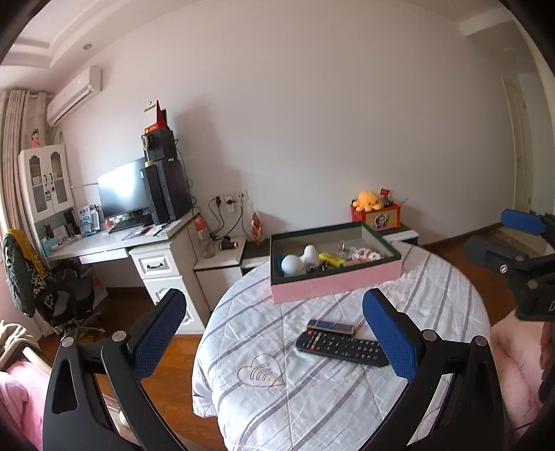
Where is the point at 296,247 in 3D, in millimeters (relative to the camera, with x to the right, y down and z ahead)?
(71, 55, 611)

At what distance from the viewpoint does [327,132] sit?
1323 millimetres

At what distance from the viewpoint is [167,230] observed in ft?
3.339

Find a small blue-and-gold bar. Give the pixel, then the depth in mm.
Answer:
[330, 326], 307 mm

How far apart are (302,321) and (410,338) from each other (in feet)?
1.018

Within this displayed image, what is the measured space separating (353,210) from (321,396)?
135.9cm

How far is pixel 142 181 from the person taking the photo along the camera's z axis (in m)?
1.260

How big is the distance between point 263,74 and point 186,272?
1.375m

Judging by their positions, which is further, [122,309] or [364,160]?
[122,309]

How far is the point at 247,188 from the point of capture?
144.3cm

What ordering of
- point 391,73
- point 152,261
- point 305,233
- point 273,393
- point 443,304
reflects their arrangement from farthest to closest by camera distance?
point 391,73
point 152,261
point 305,233
point 443,304
point 273,393

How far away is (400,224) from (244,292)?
134.2 cm

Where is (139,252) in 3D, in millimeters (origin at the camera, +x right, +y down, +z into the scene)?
(-725, 130, 1002)

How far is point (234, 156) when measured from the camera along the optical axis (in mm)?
1375

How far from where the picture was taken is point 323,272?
390mm

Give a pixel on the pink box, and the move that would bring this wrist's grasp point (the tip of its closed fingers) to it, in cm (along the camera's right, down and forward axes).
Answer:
(335, 277), offset (12.1, 5.9, 26.0)

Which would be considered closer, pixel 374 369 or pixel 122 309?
pixel 374 369

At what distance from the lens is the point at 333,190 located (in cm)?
144.9

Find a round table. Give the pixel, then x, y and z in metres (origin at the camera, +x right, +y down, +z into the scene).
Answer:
(312, 399), at (0.050, 0.213, 0.199)

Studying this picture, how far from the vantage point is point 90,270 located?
1571 mm
